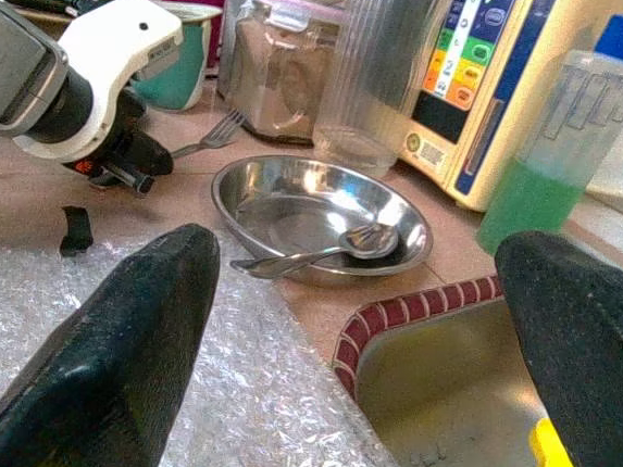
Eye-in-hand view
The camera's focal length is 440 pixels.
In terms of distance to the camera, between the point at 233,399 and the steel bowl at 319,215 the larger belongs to the steel bowl at 319,215.
